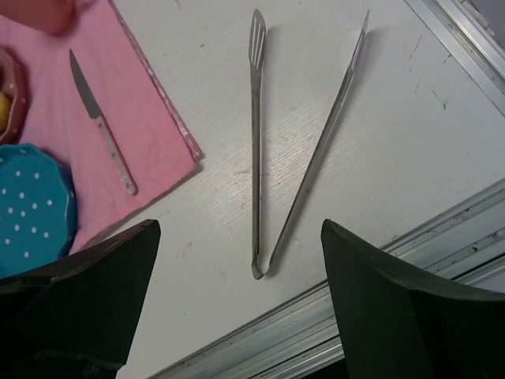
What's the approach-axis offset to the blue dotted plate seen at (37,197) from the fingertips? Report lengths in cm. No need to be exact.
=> 18 centimeters.
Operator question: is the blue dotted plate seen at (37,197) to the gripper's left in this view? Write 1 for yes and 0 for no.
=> 1
